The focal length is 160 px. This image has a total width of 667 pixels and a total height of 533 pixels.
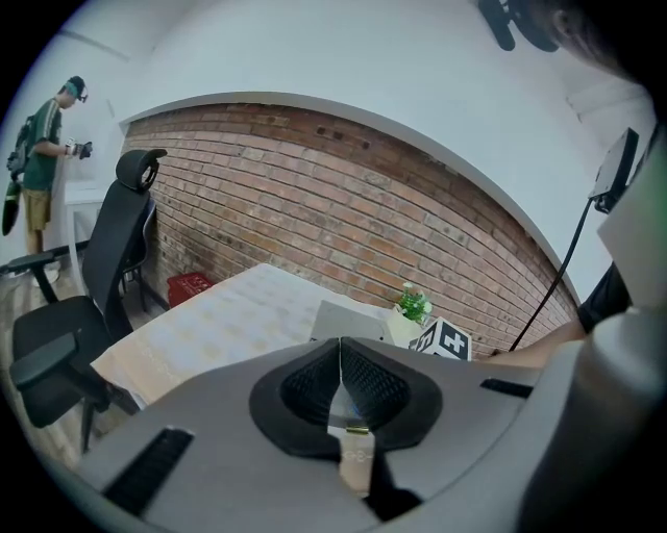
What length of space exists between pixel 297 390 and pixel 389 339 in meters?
0.430

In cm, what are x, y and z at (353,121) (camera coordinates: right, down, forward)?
(7.2, -58.1, 50.8)

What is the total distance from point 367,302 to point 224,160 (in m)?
0.950

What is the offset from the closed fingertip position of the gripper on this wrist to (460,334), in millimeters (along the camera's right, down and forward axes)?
(175, 51, 76)

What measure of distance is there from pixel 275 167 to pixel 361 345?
721 mm

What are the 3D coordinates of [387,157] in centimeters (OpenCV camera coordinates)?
(20.2, -42.2, 53.9)

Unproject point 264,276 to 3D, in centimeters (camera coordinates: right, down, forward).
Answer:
(-27.8, 4.7, 58.0)

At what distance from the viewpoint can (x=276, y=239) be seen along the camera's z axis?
651 millimetres

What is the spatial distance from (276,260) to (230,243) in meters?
0.255

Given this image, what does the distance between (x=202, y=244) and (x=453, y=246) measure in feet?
4.010

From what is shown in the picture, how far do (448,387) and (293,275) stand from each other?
0.674 m

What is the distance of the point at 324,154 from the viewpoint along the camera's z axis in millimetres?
555

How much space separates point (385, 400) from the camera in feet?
0.209

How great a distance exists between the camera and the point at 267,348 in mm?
305

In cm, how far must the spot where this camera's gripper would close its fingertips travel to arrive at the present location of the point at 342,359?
1.7

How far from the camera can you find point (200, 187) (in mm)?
616

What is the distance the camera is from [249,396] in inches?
1.78

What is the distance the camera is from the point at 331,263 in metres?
0.657

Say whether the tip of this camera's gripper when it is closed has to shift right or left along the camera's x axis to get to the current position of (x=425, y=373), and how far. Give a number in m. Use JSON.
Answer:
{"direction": "right", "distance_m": 0.033}

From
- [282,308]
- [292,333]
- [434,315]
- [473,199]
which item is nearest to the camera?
[292,333]

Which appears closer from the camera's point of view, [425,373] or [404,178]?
[425,373]

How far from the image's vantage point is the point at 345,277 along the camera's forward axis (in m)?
0.666

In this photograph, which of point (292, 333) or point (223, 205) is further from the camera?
point (223, 205)

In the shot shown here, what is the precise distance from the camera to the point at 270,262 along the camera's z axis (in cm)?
67.6

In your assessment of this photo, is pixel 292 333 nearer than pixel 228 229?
Yes

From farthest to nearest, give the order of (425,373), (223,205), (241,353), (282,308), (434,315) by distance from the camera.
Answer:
(434,315) → (223,205) → (282,308) → (241,353) → (425,373)

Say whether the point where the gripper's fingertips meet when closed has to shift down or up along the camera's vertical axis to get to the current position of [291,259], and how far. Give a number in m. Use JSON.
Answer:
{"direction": "up", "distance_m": 0.073}
